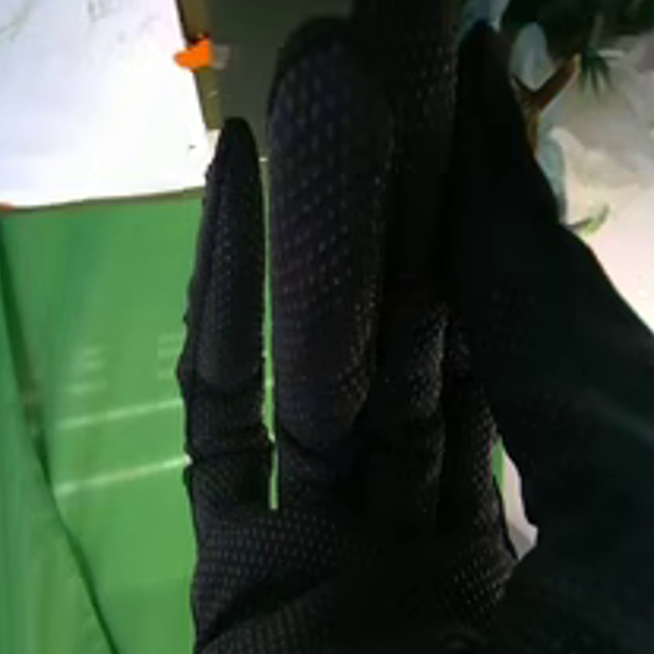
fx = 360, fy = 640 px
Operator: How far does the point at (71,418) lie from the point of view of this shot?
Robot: About 111.7 centimeters.
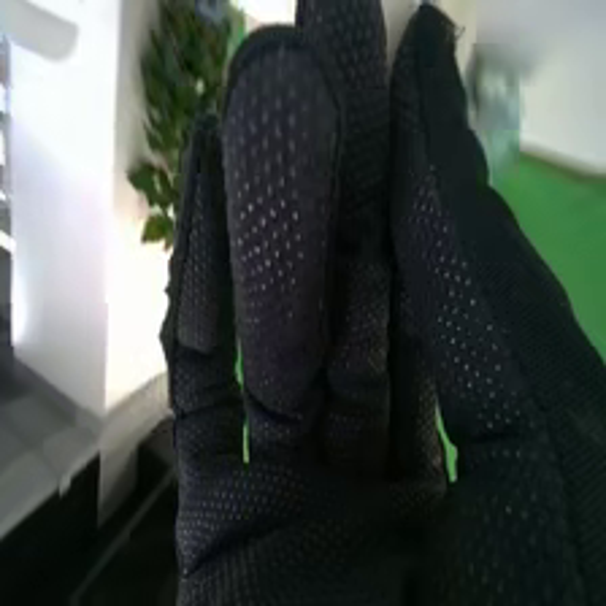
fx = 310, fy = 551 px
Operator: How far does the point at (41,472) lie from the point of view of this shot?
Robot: About 259.6 centimeters.
